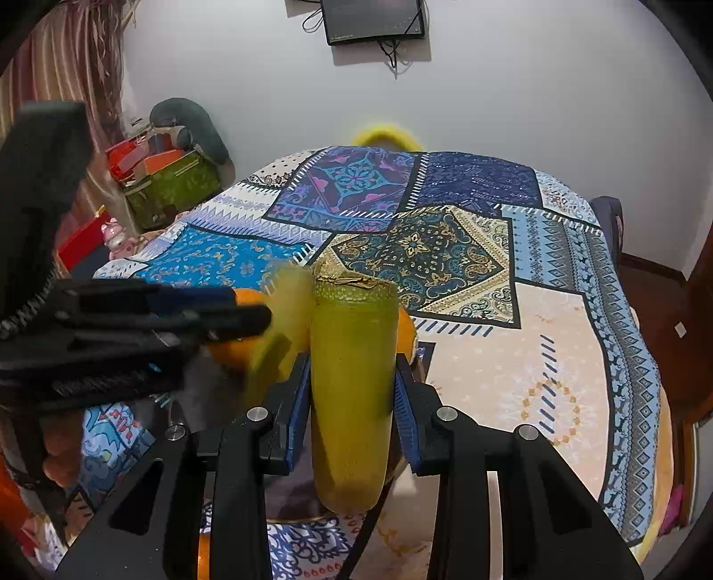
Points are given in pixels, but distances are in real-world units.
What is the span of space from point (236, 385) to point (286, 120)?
1320 mm

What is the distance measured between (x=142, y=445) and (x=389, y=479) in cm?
20.6

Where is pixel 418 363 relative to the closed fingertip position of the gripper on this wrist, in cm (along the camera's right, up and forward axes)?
(4.7, -1.0, 5.3)

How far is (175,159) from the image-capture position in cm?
112.6

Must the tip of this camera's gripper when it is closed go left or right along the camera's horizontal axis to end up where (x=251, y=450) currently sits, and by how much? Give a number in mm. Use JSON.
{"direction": "left", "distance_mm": 27}

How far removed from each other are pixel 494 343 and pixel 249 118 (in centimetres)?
148.8

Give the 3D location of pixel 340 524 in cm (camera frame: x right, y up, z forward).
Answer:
(-0.5, -13.8, 12.4)

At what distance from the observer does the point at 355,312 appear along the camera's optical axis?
88 millimetres

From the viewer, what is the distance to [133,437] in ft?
0.549

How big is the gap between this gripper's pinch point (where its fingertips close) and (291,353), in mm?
42

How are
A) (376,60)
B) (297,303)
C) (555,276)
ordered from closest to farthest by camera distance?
(297,303) → (555,276) → (376,60)

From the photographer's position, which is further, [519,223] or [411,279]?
[519,223]

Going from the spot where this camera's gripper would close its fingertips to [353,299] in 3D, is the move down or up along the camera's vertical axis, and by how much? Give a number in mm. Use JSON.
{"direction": "up", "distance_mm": 35}

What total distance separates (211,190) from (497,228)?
1561mm

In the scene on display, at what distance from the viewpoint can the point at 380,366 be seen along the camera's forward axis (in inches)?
3.62

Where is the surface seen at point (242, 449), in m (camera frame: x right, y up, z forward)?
(-0.028, -0.041, 0.062)

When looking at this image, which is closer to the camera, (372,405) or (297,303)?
(372,405)

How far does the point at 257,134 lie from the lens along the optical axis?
3.951 feet

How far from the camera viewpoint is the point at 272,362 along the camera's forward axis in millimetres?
155

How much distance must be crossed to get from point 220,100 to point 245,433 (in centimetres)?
163.2

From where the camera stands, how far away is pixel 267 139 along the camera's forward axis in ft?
3.995

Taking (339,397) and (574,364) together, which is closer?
(339,397)

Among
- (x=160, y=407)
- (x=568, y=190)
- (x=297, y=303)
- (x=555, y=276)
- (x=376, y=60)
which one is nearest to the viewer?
(x=297, y=303)

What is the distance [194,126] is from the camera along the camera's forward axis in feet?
3.599

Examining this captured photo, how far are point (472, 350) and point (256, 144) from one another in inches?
57.84

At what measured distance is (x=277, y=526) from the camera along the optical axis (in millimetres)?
123

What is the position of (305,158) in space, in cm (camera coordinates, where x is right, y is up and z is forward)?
(-8.3, 26.1, 47.5)
